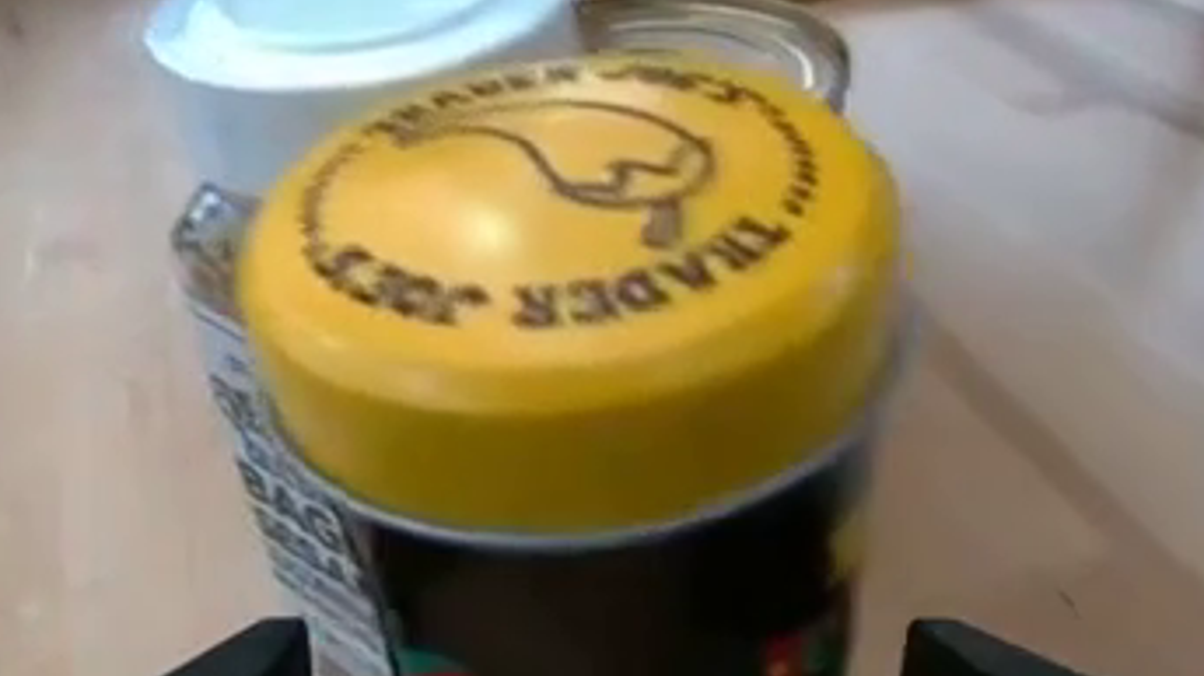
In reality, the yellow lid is 4.4 cm wide.
